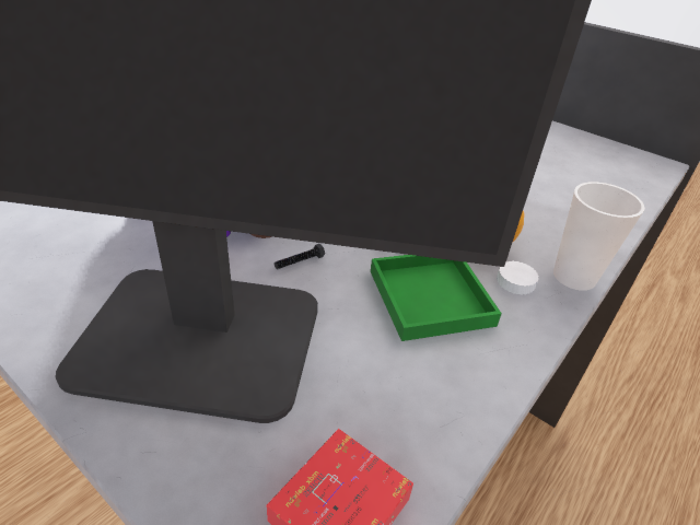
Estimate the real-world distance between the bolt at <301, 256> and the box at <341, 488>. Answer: 29.9cm
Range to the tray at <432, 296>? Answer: 58.8cm
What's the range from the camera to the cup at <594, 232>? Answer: 56.2cm
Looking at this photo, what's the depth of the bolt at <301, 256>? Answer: 61.7cm
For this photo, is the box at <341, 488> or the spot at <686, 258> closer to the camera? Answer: the box at <341, 488>
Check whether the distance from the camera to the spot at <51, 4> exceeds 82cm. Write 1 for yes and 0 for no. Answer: 0
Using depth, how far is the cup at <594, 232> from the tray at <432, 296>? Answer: 18.9cm
